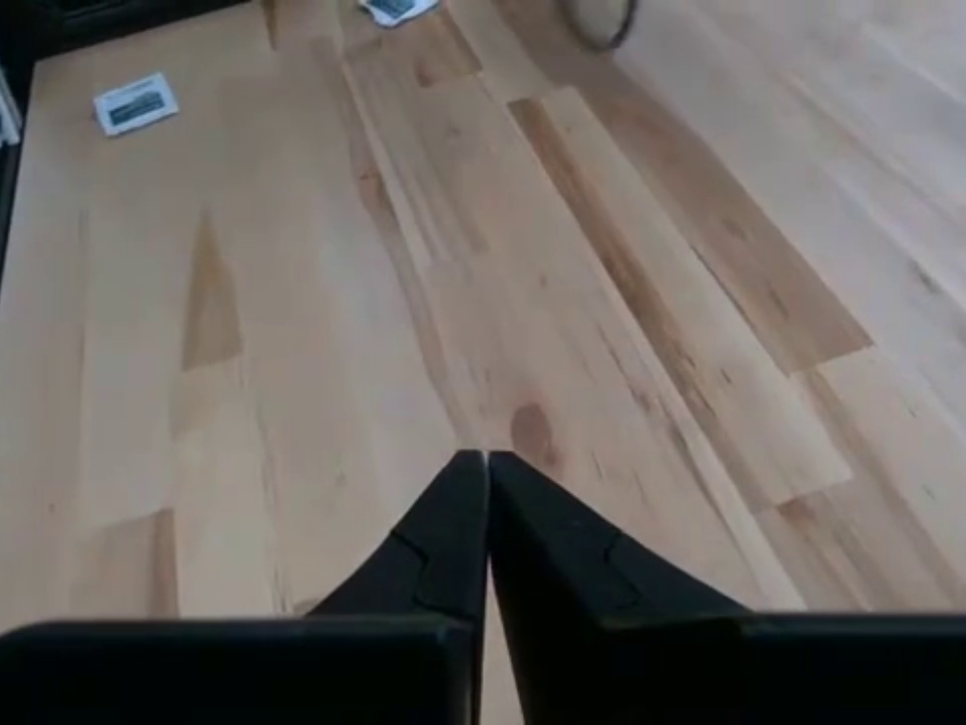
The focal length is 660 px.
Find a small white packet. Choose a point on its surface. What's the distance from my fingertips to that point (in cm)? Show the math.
Where the fingertips would meet: pixel (492, 475), depth ≈ 10.9 cm
Small white packet: pixel (133, 103), depth ≈ 45.2 cm
Forward = object depth - fingertip depth = 45.2 - 10.9 = 34.3 cm
Right of the fingertips ≈ -21.6 cm
Down from the fingertips ≈ -20.0 cm
Total distance = √(forward² + right² + down²) = √(34.3² + (-21.6)² + (-20.0)²) = 45.2 cm
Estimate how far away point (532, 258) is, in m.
0.33
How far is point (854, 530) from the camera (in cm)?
23.4
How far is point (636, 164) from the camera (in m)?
0.35
